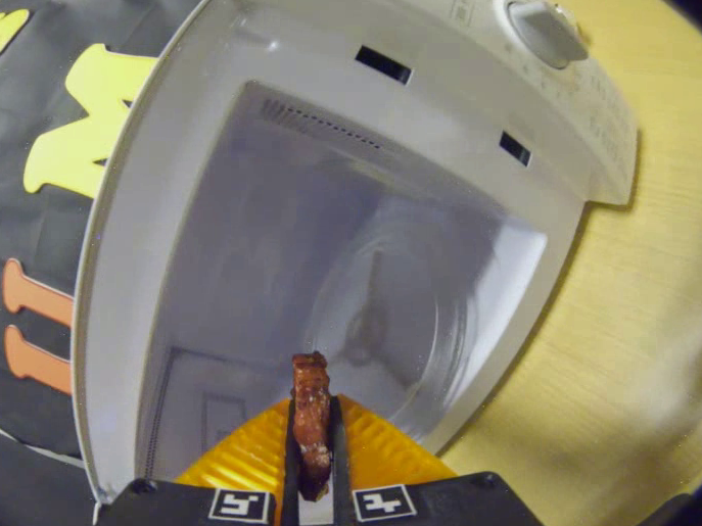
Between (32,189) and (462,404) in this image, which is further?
(32,189)

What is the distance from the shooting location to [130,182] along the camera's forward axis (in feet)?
0.24

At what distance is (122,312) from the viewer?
82 millimetres

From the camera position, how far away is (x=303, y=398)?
0.360 feet

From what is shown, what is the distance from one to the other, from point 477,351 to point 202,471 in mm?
179

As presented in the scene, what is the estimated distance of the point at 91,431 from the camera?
0.08 m

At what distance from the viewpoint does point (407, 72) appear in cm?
9.9

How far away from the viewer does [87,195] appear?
0.44 metres

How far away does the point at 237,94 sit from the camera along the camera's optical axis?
0.08 meters

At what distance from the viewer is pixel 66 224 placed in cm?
43.2

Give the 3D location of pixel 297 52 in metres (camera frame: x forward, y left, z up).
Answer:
(0.082, 0.013, 0.076)

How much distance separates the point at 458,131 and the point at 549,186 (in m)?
0.08

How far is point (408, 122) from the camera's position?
0.11 m

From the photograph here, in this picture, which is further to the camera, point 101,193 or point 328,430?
point 328,430

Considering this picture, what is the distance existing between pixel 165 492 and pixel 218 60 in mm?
138

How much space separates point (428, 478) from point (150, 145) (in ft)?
0.45

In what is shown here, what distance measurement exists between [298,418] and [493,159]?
145mm

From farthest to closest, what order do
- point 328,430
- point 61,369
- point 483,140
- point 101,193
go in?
point 61,369, point 483,140, point 328,430, point 101,193

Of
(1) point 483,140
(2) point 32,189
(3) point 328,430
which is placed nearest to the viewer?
(3) point 328,430

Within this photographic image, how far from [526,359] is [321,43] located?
266mm

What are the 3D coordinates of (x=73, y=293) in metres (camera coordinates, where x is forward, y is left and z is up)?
(0.455, 0.530, -0.064)

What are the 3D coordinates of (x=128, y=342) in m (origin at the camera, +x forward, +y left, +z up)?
(0.085, 0.072, -0.030)
